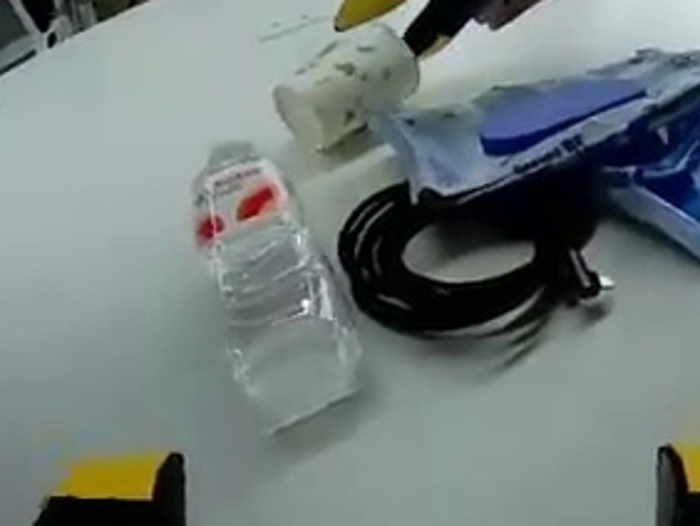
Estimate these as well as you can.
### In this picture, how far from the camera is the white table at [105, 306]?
0.289 metres

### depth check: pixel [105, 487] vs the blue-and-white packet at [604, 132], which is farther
The blue-and-white packet at [604, 132]

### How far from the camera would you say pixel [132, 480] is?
0.101 metres

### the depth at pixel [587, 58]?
0.381 metres

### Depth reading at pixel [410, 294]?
0.223 metres

